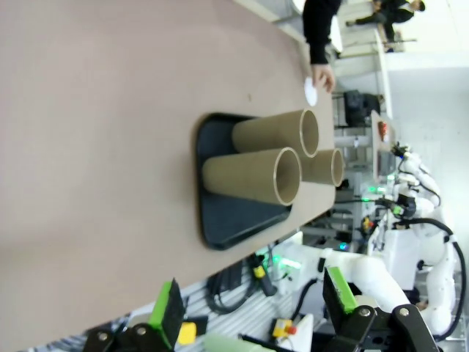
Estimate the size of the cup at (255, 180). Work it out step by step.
Actual size ≈ 16.5 cm
Edge pixels: (205, 187), (300, 174)
Apparent size = sqrt((300 - 205)^2 + (187 - 174)^2) = 96 px
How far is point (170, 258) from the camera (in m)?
0.423
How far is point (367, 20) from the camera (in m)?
3.055
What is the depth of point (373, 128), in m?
1.937
